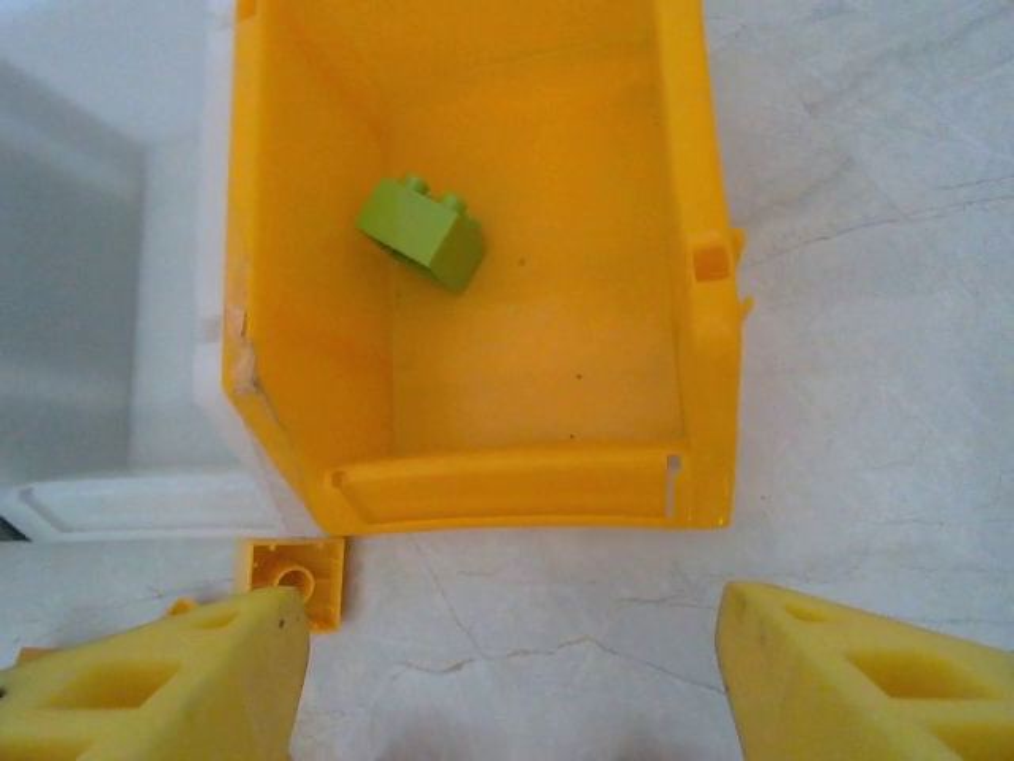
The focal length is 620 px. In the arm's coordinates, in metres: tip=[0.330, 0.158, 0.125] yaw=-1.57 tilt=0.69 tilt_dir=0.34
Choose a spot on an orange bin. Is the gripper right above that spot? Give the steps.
Orange bin: at (564, 392)
Going straight down, the gripper lands at: (601, 555)
Gap right in the image ≈ -0.010 m
Gap up in the image ≈ 0.052 m
Image right, in the arm's axes = (cos(yaw), sin(yaw)) = (cos(-1.57), sin(-1.57)) = (0.001, -1.000)
Image up, in the arm's axes = (-sin(yaw), cos(yaw)) = (1.000, 0.001)
Move = gap right · image right + gap up · image up = -0.010 · (0.001, -1.000) + 0.052 · (1.000, 0.001) = (0.052, 0.010) m
Target = tip + move = (0.330, 0.158) + (0.052, 0.010) = (0.382, 0.168) m
Distance to move = √(0.052² + 0.010²) = 0.053 m
Lined up (within 0.02 m)? 0.053 ≥ 0.02, so no
